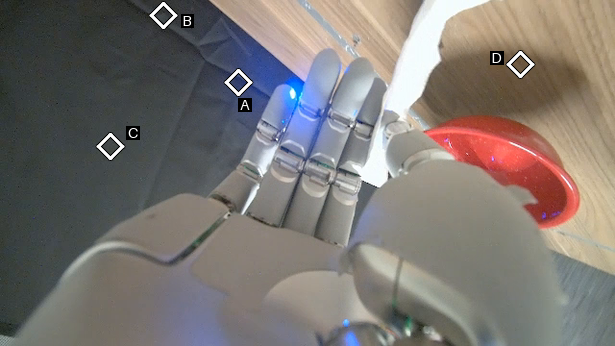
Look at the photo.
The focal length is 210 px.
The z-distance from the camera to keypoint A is 53 centimeters.
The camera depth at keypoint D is 20 centimeters.
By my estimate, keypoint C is 48 centimeters from the camera.
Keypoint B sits 46 centimeters from the camera.
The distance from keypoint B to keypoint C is 29 centimeters.
